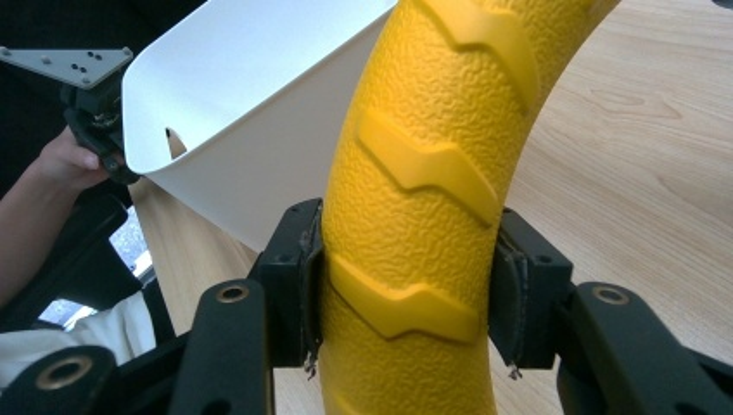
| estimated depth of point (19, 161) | 118.0 centimeters. |
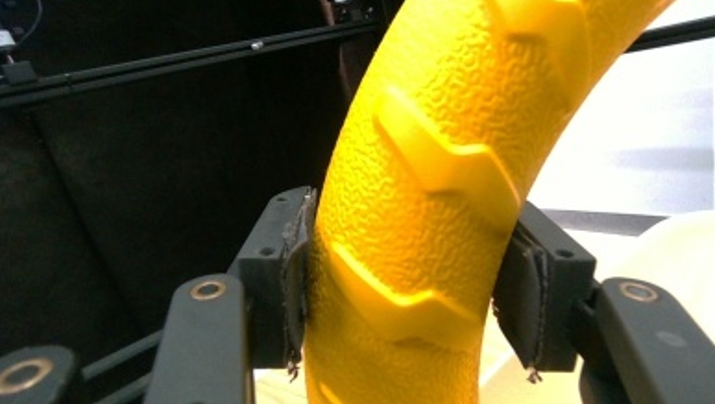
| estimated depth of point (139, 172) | 101.4 centimeters. |
